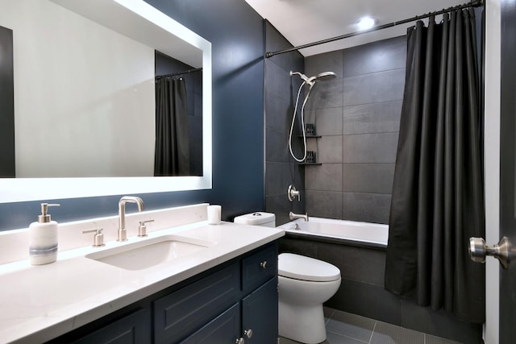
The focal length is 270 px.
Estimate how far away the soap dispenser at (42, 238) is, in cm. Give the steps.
Edges: (45, 202), (42, 264)
True size: about 20.1 cm
Apparent size = sqrt((45 - 42)^2 + (264 - 202)^2) = 62 px
Distance from the camera = focal length * true size / apparent size = 270 * 20.1 / 62 = 87.5 cm
